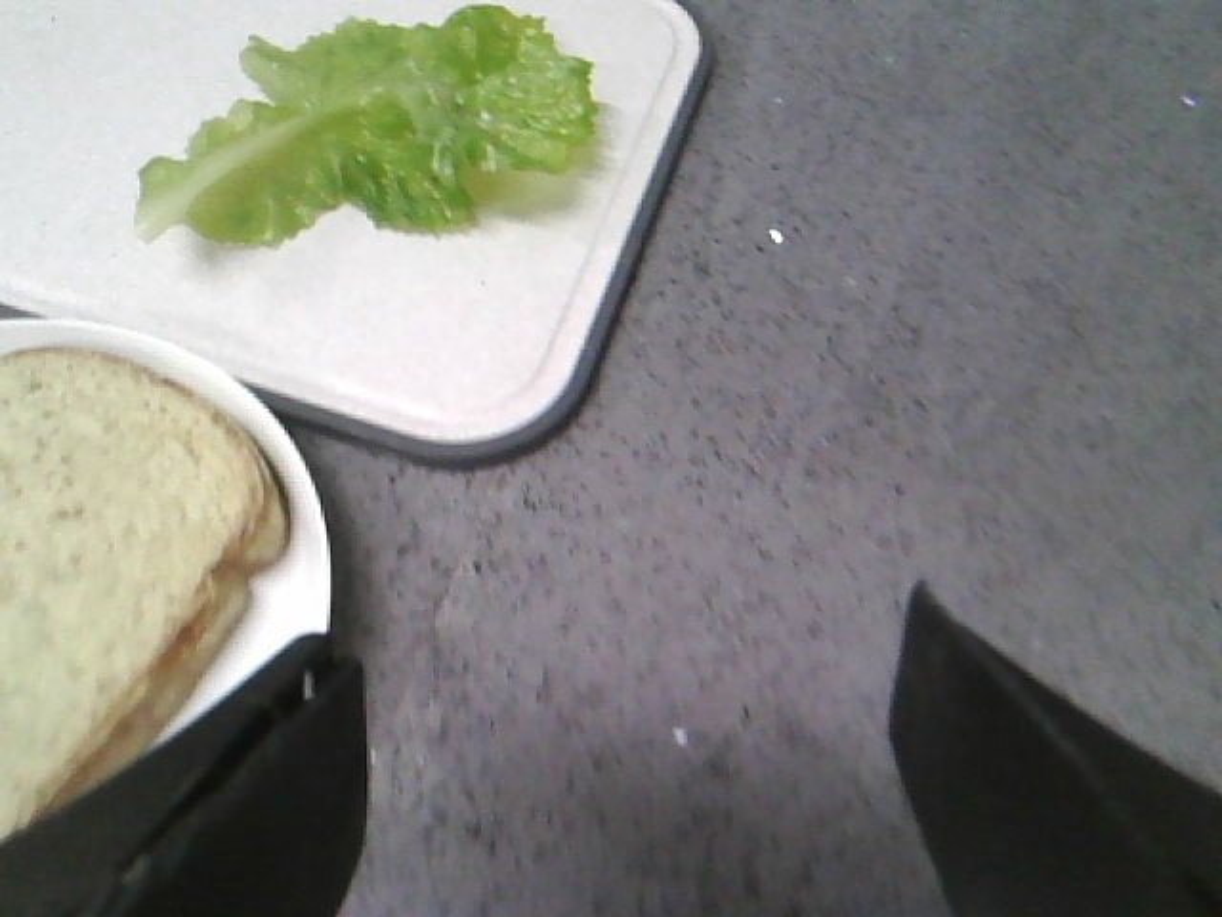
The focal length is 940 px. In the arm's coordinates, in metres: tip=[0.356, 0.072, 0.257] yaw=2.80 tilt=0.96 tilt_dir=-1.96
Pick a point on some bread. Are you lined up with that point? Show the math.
Bread: at (142, 507)
Spot straight below the gripper: (593, 890)
Gap right in the image: about -0.117 m
Gap up in the image: about 0.086 m
Image right, in the arm's axes = (cos(yaw), sin(yaw)) = (cos(2.80), sin(2.80)) = (-0.942, 0.335)
Image up, in the arm's axes = (-sin(yaw), cos(yaw)) = (-0.335, -0.942)
Move = gap right * image right + gap up * image up = -0.117 * (-0.942, 0.335) + 0.086 * (-0.335, -0.942) = (0.081, -0.120) m
New position = tip + move = (0.356, 0.072) + (0.081, -0.120) = (0.437, -0.048) m
Length of the move = sqrt(0.081^2 + (-0.120)^2) = 0.145 m
Lined up (within 0.02 m)? 0.145 >= 0.02, so no
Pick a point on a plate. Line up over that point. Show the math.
Plate: at (291, 593)
Spot straight below the gripper: (593, 890)
Gap right in the image: about -0.079 m
Gap up in the image: about 0.067 m
Image right, in the arm's axes = (cos(yaw), sin(yaw)) = (cos(2.80), sin(2.80)) = (-0.942, 0.335)
Image up, in the arm's axes = (-sin(yaw), cos(yaw)) = (-0.335, -0.942)
Move = gap right * image right + gap up * image up = -0.079 * (-0.942, 0.335) + 0.067 * (-0.335, -0.942) = (0.052, -0.090) m
New position = tip + move = (0.356, 0.072) + (0.052, -0.090) = (0.408, -0.018) m
Length of the move = sqrt(0.052^2 + (-0.090)^2) = 0.104 m
Lined up already (within 0.02 m)? 0.104 >= 0.02, so no
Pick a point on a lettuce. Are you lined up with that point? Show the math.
Lettuce: at (379, 119)
Spot straight below the gripper: (593, 890)
Gap right in the image: about -0.075 m
Gap up in the image: about 0.241 m
Image right, in the arm's axes = (cos(yaw), sin(yaw)) = (cos(2.80), sin(2.80)) = (-0.942, 0.335)
Image up, in the arm's axes = (-sin(yaw), cos(yaw)) = (-0.335, -0.942)
Move = gap right * image right + gap up * image up = -0.075 * (-0.942, 0.335) + 0.241 * (-0.335, -0.942) = (-0.010, -0.252) m
New position = tip + move = (0.356, 0.072) + (-0.010, -0.252) = (0.346, -0.180) m
Length of the move = sqrt((-0.010)^2 + (-0.252)^2) = 0.252 m
Lined up (within 0.02 m)? 0.252 >= 0.02, so no
